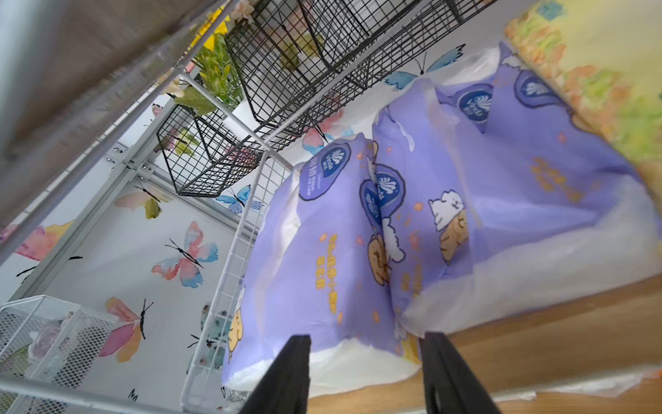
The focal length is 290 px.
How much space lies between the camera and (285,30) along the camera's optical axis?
15.71 inches

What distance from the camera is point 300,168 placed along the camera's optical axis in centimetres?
20.5

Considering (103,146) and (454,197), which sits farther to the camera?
(103,146)

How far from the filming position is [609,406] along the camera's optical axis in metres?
0.239

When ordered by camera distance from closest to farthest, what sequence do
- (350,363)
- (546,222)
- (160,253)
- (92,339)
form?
(546,222) < (350,363) < (92,339) < (160,253)

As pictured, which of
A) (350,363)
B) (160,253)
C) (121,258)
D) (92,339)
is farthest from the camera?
(160,253)

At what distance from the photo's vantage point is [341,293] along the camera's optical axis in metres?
0.124

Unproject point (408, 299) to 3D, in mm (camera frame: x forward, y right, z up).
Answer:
(128, 36, -38)

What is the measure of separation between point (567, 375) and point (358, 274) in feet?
0.283

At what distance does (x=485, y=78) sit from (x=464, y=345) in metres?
0.133

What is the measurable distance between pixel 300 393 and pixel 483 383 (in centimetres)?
8.5

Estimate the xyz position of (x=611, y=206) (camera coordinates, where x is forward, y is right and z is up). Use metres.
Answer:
(0.075, 0.081, 0.000)

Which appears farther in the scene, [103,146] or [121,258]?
[121,258]

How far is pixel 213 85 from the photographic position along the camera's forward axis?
34.1 centimetres

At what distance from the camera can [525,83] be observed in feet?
0.399

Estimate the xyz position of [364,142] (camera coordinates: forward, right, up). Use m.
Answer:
(0.181, 0.022, 0.039)

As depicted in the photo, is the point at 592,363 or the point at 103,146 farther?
the point at 103,146

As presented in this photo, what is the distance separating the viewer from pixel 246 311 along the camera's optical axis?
0.529 feet

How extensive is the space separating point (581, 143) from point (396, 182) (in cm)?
8.7

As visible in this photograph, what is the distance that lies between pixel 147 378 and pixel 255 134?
1.883ft

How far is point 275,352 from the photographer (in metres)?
0.132

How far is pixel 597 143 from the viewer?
0.282 feet

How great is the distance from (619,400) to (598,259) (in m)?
0.266
